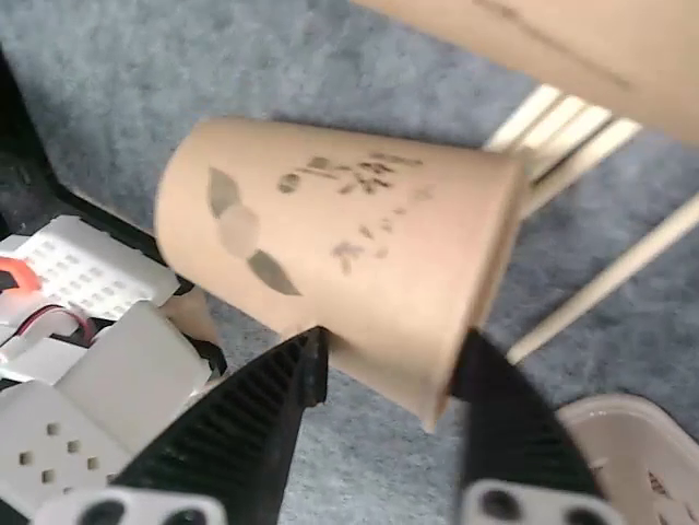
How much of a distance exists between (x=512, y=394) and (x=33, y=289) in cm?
21.6

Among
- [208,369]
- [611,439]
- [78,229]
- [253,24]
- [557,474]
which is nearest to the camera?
[557,474]

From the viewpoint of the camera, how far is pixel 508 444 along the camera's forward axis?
89 mm

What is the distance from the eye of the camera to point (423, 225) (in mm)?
119

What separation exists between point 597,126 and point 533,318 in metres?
0.07

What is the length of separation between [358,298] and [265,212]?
38mm

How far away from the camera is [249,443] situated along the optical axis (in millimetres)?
91

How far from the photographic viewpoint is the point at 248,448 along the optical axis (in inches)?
3.54

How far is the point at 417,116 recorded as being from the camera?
149 mm

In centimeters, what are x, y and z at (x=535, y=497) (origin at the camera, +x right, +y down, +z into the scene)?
(2.6, 3.5, 7.5)

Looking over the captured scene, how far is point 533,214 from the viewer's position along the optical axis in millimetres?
155

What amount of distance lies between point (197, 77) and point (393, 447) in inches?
7.35

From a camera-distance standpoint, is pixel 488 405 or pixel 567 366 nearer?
pixel 488 405

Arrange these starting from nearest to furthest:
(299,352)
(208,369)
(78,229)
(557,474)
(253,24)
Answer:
1. (557,474)
2. (299,352)
3. (253,24)
4. (78,229)
5. (208,369)

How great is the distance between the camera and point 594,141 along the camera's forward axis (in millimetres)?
136

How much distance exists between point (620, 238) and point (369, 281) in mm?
84

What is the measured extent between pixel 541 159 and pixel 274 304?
0.09 m

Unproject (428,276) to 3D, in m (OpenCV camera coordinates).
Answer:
(0.016, 0.003, 0.117)

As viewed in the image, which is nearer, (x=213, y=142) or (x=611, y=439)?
(x=213, y=142)

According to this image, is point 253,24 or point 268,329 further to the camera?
point 268,329

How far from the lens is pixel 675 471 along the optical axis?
0.17 metres

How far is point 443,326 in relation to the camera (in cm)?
11.6

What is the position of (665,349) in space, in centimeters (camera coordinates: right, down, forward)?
(10.4, 2.9, 16.9)
